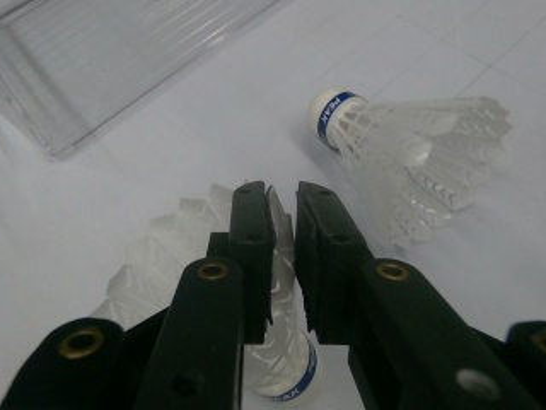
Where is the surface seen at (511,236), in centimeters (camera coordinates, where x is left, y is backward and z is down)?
(-10.1, -16.3, 1.3)

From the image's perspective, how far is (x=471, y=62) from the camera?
0.676 ft

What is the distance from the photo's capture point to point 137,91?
0.216 meters

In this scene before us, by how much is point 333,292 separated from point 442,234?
10.5cm

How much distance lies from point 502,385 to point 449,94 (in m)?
0.180

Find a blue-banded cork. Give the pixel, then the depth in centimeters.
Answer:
(296, 383), 11.9 centimeters

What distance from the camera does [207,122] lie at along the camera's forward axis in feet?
0.664

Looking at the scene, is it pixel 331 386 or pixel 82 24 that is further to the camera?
pixel 82 24

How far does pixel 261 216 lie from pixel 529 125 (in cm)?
16.4

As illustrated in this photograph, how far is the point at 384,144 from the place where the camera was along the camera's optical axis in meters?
0.135

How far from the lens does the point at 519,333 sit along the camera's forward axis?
61 mm

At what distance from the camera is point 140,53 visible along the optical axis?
22.9 centimetres

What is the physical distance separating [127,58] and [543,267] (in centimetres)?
24.5

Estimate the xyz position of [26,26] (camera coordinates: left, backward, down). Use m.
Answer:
(0.175, -0.251, -0.127)

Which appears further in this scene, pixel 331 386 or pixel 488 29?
pixel 488 29

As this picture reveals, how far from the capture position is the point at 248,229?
0.084 metres

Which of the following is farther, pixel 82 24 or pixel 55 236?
pixel 82 24

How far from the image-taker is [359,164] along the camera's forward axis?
15.0 centimetres
